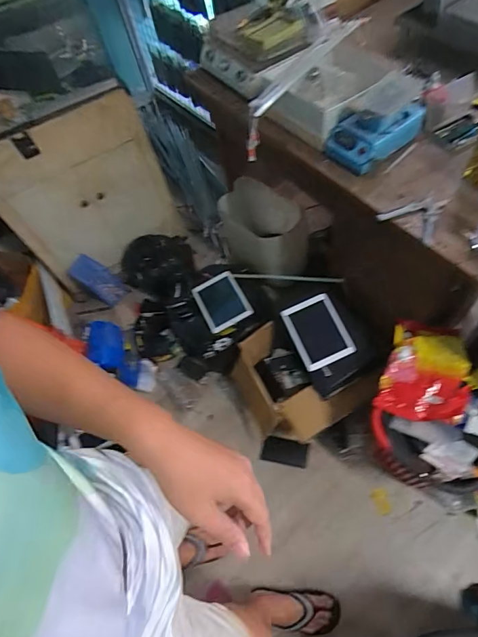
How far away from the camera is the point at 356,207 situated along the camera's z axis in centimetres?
123.6

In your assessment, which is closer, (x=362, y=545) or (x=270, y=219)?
(x=362, y=545)

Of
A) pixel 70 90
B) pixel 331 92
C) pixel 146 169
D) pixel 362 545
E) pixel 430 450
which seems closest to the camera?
pixel 430 450

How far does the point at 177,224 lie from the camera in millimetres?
1986

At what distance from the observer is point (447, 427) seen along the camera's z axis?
984mm

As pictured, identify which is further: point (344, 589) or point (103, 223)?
point (103, 223)

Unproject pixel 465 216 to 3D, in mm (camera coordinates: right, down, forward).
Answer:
(538, -242, 885)

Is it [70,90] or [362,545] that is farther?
[70,90]

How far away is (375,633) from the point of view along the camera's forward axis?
1157 mm

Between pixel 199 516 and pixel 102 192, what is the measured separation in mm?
1426

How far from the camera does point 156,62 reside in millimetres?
2271

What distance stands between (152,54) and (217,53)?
1.309m

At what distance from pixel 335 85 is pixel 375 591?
59.38 inches

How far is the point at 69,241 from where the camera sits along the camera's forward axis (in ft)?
5.363

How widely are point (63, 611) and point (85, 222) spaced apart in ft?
4.967

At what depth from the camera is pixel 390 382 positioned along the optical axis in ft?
3.537

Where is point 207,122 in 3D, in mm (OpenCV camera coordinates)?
(-163, -1080, 2184)

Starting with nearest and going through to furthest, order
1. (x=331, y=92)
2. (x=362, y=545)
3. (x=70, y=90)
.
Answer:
(x=331, y=92)
(x=362, y=545)
(x=70, y=90)

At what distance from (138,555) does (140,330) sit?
1301mm

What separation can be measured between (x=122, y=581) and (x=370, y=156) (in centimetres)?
98.7

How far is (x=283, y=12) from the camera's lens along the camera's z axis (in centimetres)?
115.3

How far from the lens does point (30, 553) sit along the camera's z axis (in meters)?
0.271

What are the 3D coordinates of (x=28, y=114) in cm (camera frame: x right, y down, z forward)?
(-65.9, -65.0, 131.8)
